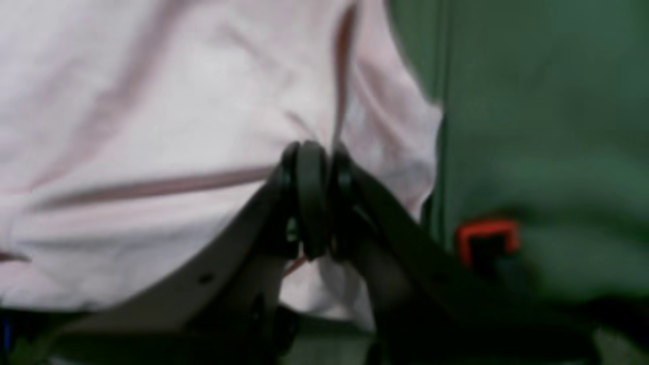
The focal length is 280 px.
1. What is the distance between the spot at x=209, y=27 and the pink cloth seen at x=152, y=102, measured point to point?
54 millimetres or so.
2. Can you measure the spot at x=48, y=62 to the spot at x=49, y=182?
Somewhere around 72 millimetres.
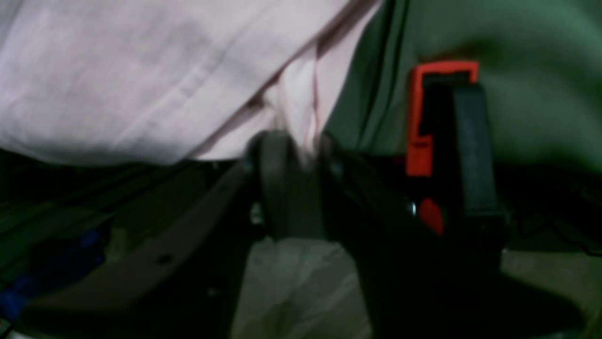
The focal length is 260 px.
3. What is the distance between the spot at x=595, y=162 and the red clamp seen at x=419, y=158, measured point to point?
95 millimetres or so.
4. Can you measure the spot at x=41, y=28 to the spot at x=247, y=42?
Somewhere around 100 millimetres.
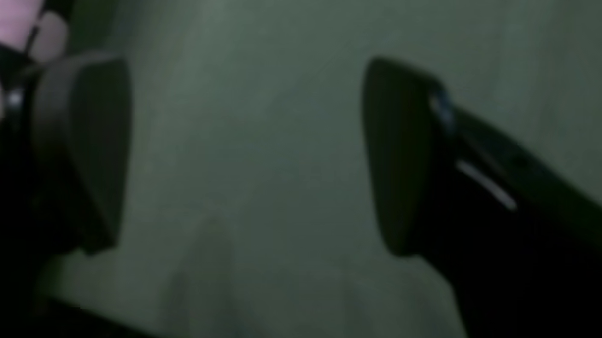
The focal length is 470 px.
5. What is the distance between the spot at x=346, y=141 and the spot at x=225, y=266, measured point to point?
67 millimetres or so.
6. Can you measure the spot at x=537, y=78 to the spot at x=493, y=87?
Somewhere around 17 millimetres.
